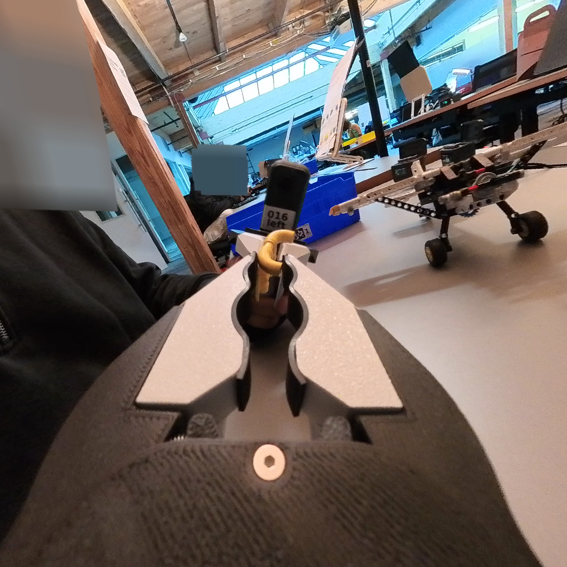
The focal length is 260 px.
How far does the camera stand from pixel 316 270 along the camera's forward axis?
1.417 feet

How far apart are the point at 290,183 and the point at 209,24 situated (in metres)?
6.052

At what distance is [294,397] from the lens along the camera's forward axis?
0.079 m

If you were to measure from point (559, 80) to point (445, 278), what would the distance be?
217.1 cm

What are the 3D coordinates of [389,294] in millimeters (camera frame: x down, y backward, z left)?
(12, -299, -117)

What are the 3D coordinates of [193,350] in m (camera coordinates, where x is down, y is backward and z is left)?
(0.020, -0.077, 0.026)

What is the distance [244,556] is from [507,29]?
7.318 metres

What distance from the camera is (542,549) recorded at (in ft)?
0.362

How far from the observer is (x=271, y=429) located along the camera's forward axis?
200 mm

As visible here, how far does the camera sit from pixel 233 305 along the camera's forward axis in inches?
3.72

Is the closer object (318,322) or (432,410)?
(432,410)

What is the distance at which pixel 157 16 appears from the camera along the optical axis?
375.2 centimetres

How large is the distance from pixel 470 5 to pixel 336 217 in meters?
7.204

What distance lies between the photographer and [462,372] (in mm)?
188

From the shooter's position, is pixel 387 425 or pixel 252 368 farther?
pixel 252 368

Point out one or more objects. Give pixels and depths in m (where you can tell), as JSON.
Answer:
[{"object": "wooden post", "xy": [146, 155], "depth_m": 1.708}, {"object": "building-toy aircraft model", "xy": [467, 182]}]

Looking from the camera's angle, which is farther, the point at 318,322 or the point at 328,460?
the point at 318,322

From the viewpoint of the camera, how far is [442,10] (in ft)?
16.550
